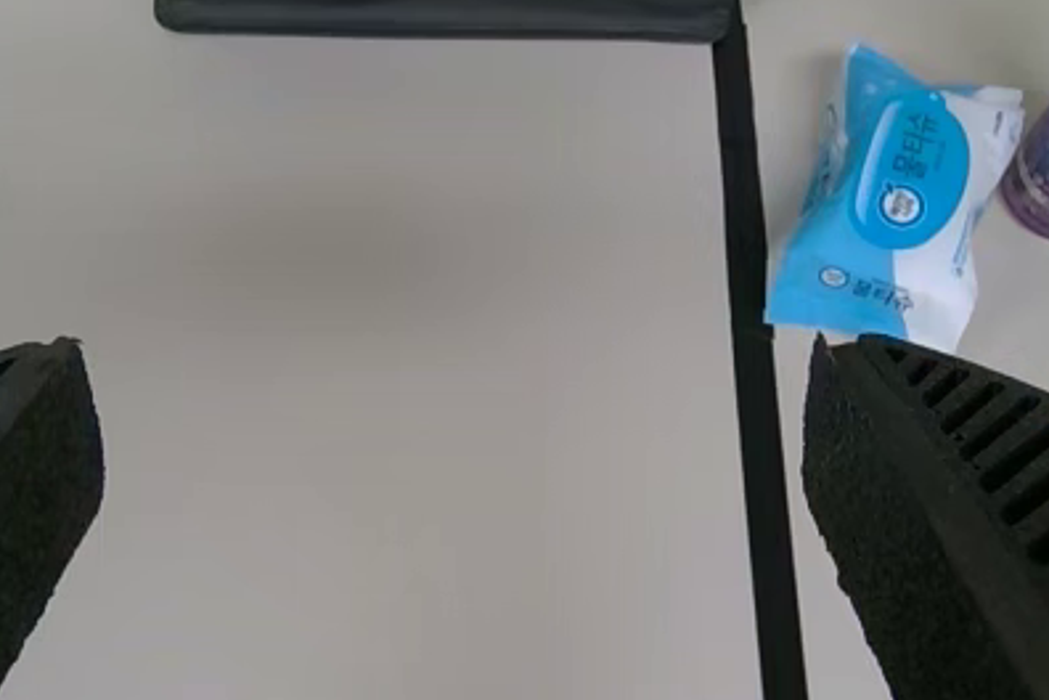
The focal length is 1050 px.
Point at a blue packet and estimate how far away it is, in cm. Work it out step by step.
Position in the image: (912, 157)
Edges: (812, 182), (972, 229)
Apparent size = √((972 − 812)² + (229 − 182)²) = 167 px
Real size ≈ 7.2 cm
Distance from the camera = focal length × real size / apparent size = 1050 × 7.2 / 167 = 45.3 cm
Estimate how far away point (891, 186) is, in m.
0.440
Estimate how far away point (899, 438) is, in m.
0.093
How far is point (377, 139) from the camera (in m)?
0.511
